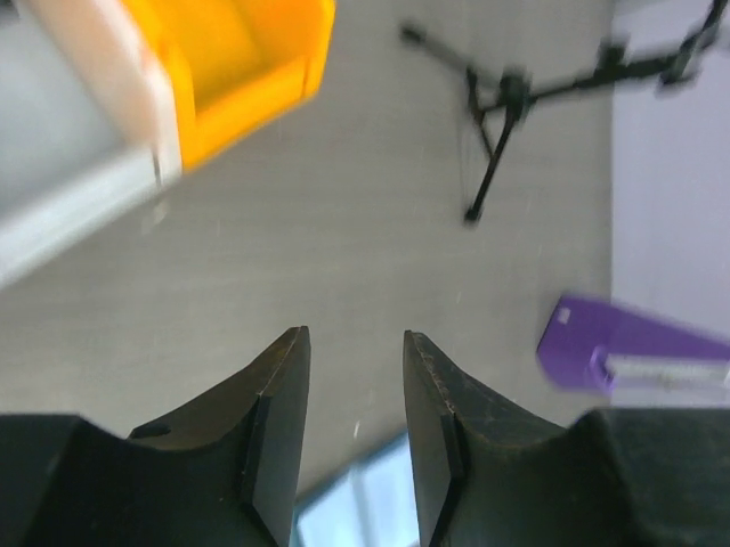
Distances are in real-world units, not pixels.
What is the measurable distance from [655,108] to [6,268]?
81.6 cm

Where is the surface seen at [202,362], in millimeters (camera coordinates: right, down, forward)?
(-110, 60, 332)

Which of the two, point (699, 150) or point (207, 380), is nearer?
point (207, 380)

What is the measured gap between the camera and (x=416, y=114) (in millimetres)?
460

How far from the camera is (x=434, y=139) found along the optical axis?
1.559 feet

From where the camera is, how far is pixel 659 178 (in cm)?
73.0

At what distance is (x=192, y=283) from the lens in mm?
326

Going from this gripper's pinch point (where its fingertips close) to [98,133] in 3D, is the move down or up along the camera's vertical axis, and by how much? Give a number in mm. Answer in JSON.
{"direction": "up", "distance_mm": 100}

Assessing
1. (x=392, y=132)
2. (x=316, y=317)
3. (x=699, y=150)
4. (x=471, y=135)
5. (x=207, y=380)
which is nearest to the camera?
(x=207, y=380)

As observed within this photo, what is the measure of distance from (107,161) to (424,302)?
11.66 inches

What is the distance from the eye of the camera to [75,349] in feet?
0.925

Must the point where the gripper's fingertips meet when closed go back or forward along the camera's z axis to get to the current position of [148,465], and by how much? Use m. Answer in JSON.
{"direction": "back", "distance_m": 0.105}

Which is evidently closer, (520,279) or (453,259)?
(453,259)

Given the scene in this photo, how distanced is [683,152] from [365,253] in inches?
22.06

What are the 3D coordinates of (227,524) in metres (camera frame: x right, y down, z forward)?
(-0.017, 0.031, 0.061)

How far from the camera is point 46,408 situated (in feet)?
0.896

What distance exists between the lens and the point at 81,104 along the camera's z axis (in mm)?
278

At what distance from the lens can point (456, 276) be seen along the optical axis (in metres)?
0.505

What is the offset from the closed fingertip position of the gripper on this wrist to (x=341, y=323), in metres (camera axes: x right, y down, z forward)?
(-0.015, 0.022, 0.260)

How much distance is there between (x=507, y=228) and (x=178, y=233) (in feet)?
1.224

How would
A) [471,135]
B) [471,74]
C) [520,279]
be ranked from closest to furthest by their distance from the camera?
[471,74]
[471,135]
[520,279]

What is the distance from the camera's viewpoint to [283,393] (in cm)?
9.7

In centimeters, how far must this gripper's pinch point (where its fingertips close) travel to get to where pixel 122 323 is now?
20.7

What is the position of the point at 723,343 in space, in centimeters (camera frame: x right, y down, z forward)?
(37.8, 7.4, 51.5)

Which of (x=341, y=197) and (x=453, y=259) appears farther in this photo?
(x=453, y=259)

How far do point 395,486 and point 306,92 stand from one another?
33.3cm

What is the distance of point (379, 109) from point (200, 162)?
0.568ft
